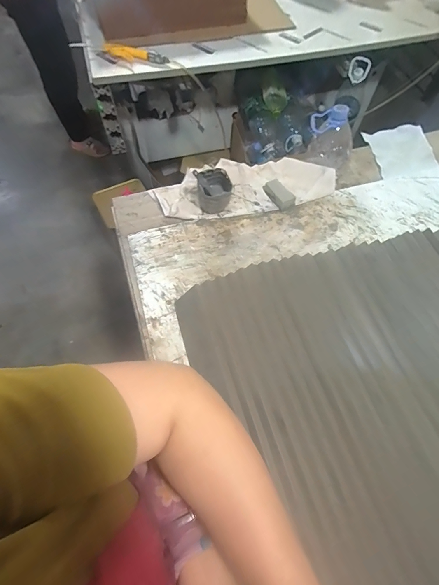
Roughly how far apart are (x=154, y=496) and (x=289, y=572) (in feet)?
0.449

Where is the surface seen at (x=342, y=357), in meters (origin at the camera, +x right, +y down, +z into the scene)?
(0.195, 0.104, 0.485)

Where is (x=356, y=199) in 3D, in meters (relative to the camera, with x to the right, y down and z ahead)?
(0.302, -0.204, 0.692)

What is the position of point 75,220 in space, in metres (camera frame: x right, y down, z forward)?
(-0.857, -0.424, 1.872)

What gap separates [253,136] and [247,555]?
1605 millimetres

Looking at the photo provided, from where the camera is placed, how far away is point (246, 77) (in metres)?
1.394

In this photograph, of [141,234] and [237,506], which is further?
[141,234]

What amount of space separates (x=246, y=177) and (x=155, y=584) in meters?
0.686

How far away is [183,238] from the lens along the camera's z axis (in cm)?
62.3

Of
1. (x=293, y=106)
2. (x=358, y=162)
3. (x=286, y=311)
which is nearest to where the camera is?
(x=286, y=311)

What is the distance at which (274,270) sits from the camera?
21.05 inches

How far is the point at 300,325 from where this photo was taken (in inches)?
19.84

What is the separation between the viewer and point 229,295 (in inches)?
20.07

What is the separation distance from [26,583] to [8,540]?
0.070 ft

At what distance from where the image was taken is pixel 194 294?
510 millimetres

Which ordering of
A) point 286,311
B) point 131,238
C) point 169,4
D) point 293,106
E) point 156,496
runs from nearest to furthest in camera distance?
1. point 156,496
2. point 286,311
3. point 131,238
4. point 169,4
5. point 293,106

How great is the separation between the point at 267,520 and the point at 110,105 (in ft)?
4.022

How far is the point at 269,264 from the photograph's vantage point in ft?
1.768

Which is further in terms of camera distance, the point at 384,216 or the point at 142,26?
the point at 142,26

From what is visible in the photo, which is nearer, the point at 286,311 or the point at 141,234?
the point at 286,311

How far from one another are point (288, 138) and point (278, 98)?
16.6cm

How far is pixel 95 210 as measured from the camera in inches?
74.29

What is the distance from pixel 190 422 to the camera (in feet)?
0.754
